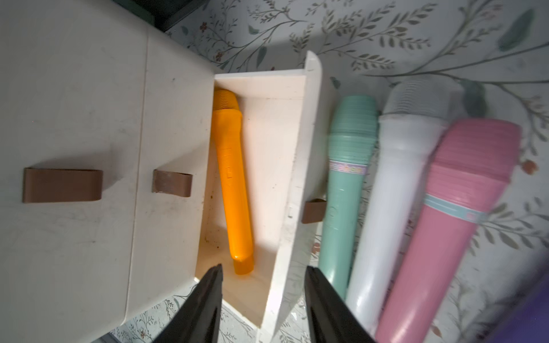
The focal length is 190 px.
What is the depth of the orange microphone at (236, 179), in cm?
25.6
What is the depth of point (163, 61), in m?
0.181
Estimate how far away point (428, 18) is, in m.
0.187
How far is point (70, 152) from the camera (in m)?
0.138
